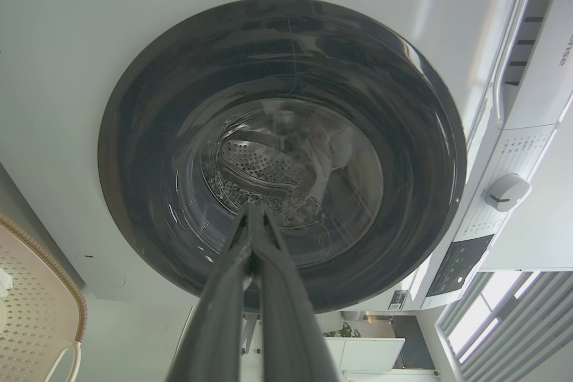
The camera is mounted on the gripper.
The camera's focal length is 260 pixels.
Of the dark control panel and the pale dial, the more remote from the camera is the dark control panel.
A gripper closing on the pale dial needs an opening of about 5.8 cm.
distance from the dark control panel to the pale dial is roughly 17.5 cm
